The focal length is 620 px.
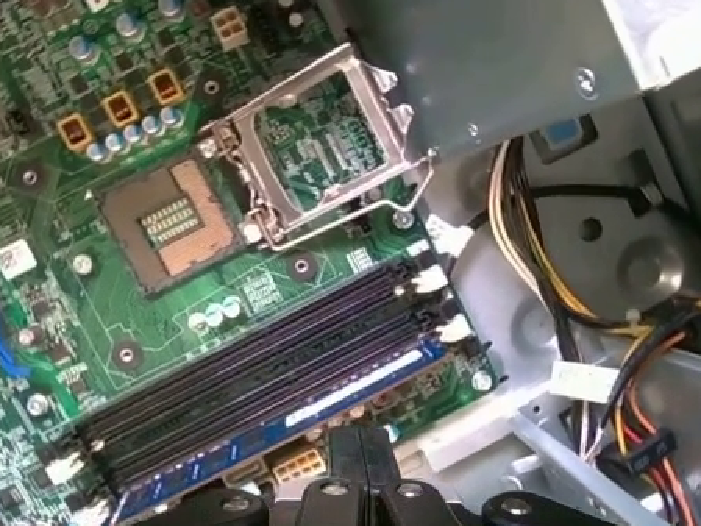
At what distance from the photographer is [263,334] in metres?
0.229

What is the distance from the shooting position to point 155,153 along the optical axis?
0.741 ft

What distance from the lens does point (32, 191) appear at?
0.221 meters

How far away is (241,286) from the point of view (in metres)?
0.234

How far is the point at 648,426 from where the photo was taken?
9.28 inches

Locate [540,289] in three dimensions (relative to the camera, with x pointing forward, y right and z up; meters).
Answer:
(0.249, 0.075, -0.011)

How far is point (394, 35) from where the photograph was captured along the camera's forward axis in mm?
197

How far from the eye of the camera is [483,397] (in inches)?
10.23

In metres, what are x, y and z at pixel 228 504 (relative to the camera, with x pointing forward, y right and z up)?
(0.109, -0.022, -0.044)

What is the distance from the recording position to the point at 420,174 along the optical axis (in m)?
0.216

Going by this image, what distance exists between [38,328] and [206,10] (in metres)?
0.132

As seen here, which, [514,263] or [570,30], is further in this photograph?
[514,263]

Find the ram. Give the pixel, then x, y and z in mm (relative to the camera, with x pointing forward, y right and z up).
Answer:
[281,420], at (220, -25, -57)

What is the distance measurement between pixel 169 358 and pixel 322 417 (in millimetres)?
66

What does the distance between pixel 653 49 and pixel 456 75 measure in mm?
71

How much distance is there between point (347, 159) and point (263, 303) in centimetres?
6.3

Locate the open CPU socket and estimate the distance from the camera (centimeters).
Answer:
(177, 216), 22.8 centimeters

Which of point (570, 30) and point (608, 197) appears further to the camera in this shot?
point (608, 197)

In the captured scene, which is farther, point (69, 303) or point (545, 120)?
point (69, 303)
